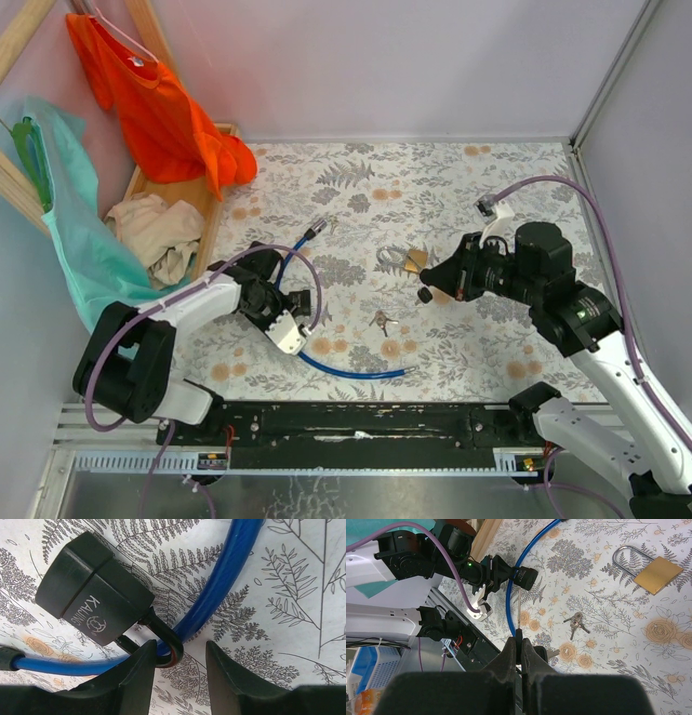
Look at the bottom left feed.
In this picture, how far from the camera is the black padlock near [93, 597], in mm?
112
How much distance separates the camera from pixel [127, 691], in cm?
7.3
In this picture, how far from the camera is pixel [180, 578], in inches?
4.7
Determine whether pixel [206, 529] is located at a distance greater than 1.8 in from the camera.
yes
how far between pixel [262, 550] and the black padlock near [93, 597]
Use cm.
8.3
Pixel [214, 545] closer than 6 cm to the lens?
no
